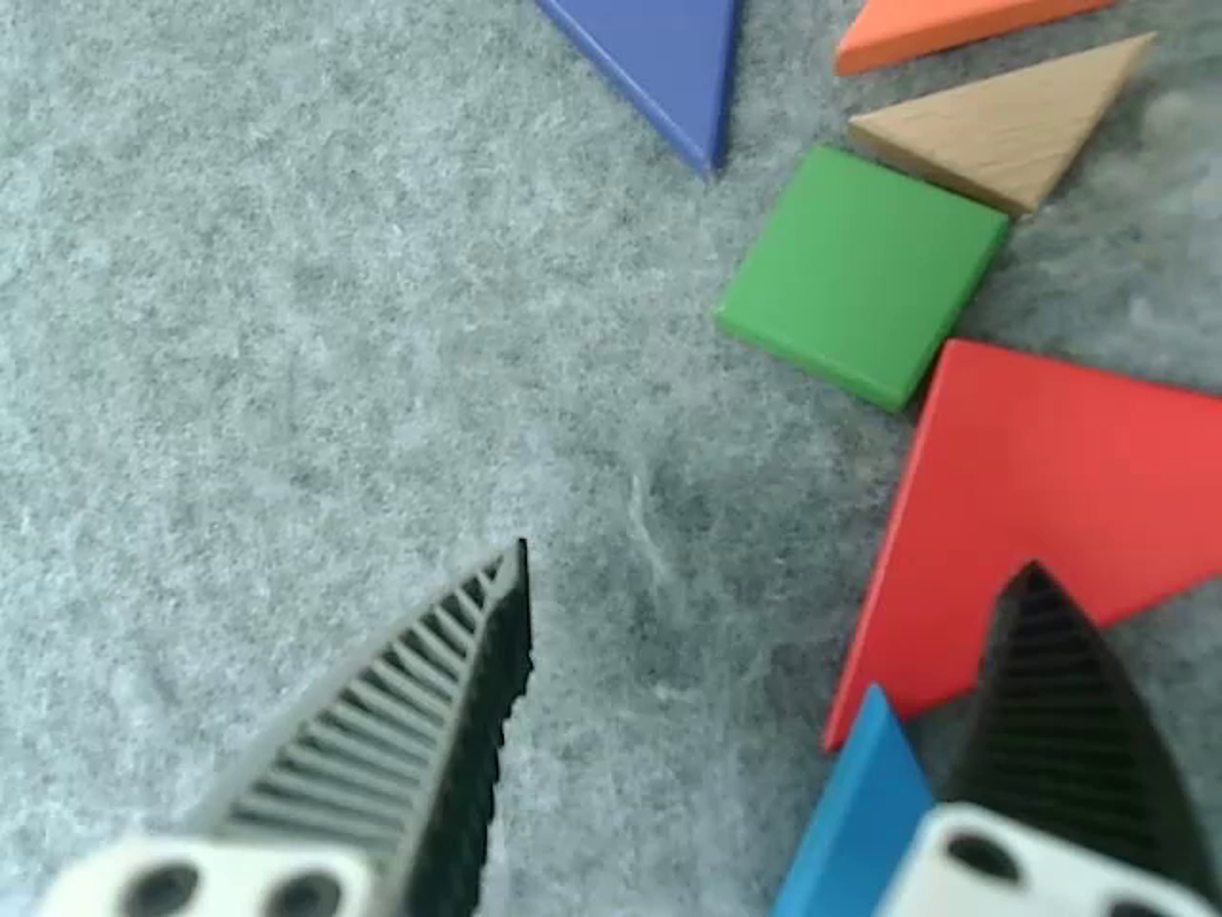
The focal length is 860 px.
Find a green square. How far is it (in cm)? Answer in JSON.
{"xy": [869, 268], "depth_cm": 14.1}
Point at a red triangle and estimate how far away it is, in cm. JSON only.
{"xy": [1070, 518], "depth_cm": 12.7}
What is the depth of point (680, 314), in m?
0.16
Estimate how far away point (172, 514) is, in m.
0.18
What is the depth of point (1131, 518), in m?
0.12
